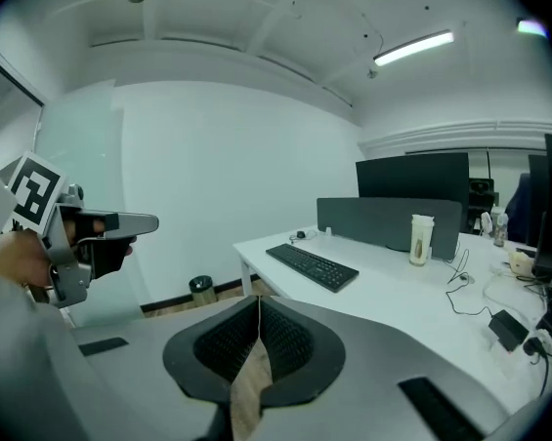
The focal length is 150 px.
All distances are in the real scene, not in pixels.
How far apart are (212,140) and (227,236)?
1053mm

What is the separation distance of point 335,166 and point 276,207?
4.738 feet

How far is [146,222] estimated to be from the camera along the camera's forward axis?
5.87 inches

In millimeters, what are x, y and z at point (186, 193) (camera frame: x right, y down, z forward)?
(-881, -269, 1293)

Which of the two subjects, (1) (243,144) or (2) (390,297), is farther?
(1) (243,144)

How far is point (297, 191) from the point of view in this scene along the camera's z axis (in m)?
2.02

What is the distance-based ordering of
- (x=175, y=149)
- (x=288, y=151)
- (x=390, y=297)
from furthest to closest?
(x=288, y=151), (x=175, y=149), (x=390, y=297)

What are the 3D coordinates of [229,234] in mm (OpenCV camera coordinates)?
(-508, 155, 1548)

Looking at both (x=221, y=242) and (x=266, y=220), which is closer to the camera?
(x=221, y=242)

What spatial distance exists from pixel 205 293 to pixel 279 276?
42.53 inches

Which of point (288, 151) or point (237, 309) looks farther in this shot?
point (288, 151)

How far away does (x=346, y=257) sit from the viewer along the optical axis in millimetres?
643

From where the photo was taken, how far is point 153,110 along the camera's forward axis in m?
1.02

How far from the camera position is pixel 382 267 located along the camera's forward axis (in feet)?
1.66

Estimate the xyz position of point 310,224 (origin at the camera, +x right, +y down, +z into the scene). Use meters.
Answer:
(0.510, 0.065, 2.185)

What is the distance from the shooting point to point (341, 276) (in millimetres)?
463

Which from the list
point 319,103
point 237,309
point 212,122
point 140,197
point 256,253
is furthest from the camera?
point 319,103

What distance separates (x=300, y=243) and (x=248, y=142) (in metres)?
1.36

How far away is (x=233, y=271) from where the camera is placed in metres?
1.59

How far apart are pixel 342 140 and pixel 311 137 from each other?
91.0cm

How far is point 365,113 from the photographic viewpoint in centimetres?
273.3

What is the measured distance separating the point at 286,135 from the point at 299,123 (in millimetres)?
371

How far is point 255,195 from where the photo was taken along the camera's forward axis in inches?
66.30
